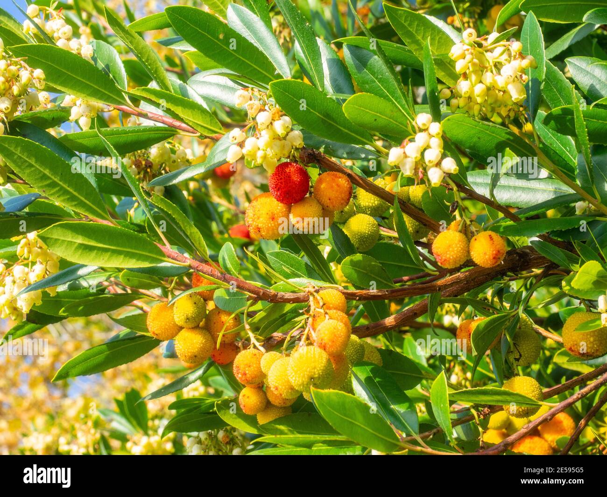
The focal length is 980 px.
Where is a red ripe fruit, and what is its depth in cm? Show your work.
Location: (289, 183)
Edge pixels: (283, 203), (295, 163)
Size in the image = √((295 - 283)² + (203 - 163)²) = 42 px
True size ≈ 1.9 cm
Depth = focal length × true size / size in the image = 980 × 1.9 / 42 = 44.3 cm
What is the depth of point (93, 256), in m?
0.450
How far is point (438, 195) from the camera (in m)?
0.516
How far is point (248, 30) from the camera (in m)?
0.488
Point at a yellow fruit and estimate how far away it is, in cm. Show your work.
Location: (267, 217)
Edge pixels: (257, 195), (276, 238)
Size in the image = √((276 - 257)² + (238 - 195)²) = 47 px
True size ≈ 2.2 cm
Depth = focal length × true size / size in the image = 980 × 2.2 / 47 = 45.9 cm
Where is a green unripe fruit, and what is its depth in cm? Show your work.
Location: (362, 232)
Edge pixels: (354, 215), (370, 248)
Size in the image = √((370 - 354)² + (248 - 215)²) = 37 px
True size ≈ 1.9 cm
Depth = focal length × true size / size in the image = 980 × 1.9 / 37 = 50.3 cm
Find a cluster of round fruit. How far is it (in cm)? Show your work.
Location: (303, 361)
Edge pixels: (241, 406), (351, 328)
Size in the image = √((351 - 241)² + (406 - 328)²) = 135 px
True size ≈ 6.1 cm
Depth = focal length × true size / size in the image = 980 × 6.1 / 135 = 44.3 cm
